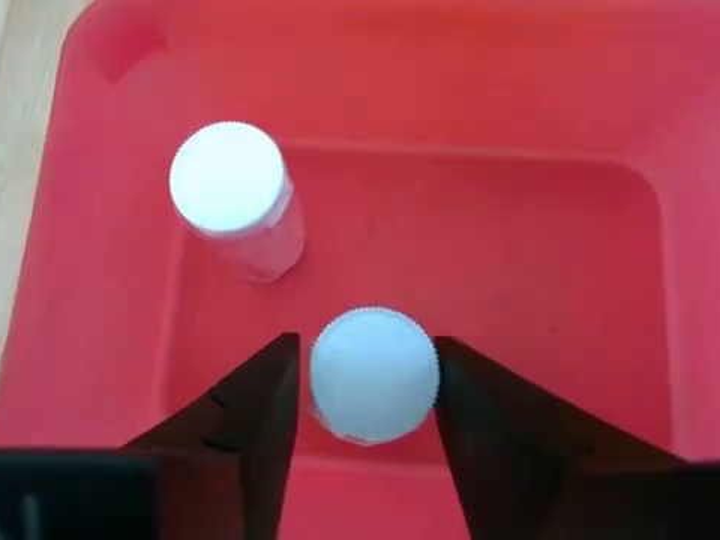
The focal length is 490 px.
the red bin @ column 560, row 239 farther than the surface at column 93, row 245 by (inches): 2
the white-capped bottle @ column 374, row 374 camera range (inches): 4
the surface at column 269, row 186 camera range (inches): 4
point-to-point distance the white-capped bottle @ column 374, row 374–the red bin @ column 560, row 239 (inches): 4
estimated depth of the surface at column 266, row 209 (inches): 4
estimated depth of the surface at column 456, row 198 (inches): 7
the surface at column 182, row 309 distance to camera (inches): 6
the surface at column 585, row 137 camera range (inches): 6
